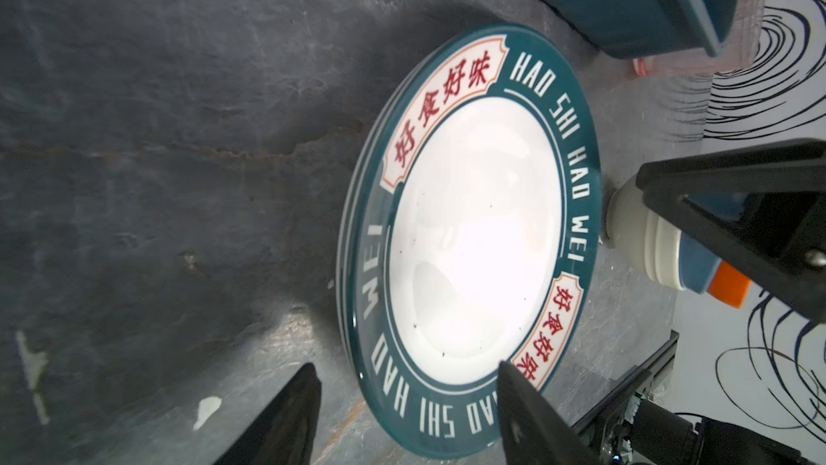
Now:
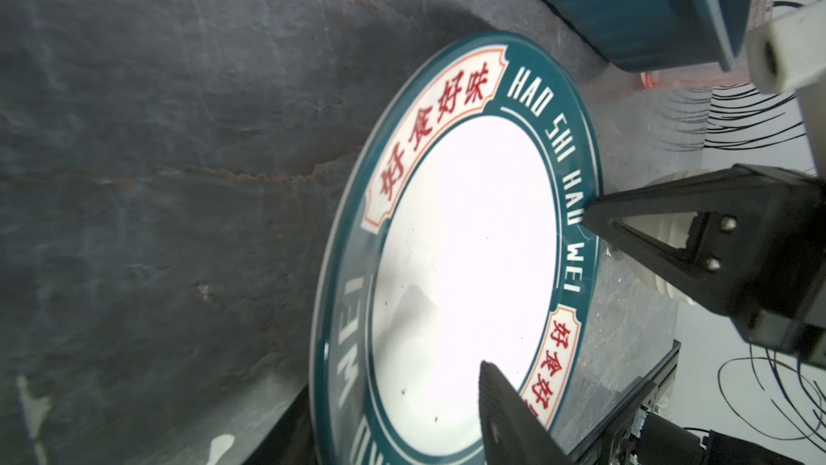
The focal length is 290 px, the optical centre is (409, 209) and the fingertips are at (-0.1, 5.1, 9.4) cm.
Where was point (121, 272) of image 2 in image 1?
[111, 240]
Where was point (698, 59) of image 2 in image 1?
[686, 44]
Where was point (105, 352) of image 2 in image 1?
[97, 314]
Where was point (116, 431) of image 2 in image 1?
[109, 387]
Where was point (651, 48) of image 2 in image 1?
[641, 33]
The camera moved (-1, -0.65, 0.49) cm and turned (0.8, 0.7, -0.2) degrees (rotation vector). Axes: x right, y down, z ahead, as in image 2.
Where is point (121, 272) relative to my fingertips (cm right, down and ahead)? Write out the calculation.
In image 1: (111, 240)
Lens distortion: small, but non-square pixels can throw off triangulation
Estimated depth ≈ 7.6 cm
Right of the camera = (x - centre x) × depth / focal length = (121 - 409) × 7.6 / 290 = -7.5 cm
Down from the camera = (y - centre y) × depth / focal length = (272 - 209) × 7.6 / 290 = 1.7 cm
Offset = (right, down, depth) - fingertips = (-7.5, 1.7, 7.6) - (-0.1, 5.1, 9.4) = (-7.4, -3.4, -1.8) cm
If I closed now, would that point be between the fingertips? no
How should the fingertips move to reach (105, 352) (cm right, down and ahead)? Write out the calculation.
In image 1: (97, 314)
Lens distortion: small
With the camera's turn undone = (97, 314) rotated by (-0.8, -0.7, 0.2) degrees = (87, 319)
Parallax in y = 319 - 352 = -33 px
Pixels from centre = 319 - 209 = 110 px
Depth = (focal length × move down - pixels from centre × move ahead) / parallax = (290 × (-0.65) - 110 × 0.49) / (-33) = (-188.5 - 53.9) / (-33) = -242.4 / (-33) = 7.3 cm
Right of the camera ≈ -7.7 cm
Down from the camera ≈ 3.4 cm
Offset = (right, down, depth) - fingertips = (-7.7, 3.4, 7.3) - (-0.1, 5.1, 9.4) = (-7.6, -1.7, -2.1) cm
If I closed now, would that point be between the fingertips? no
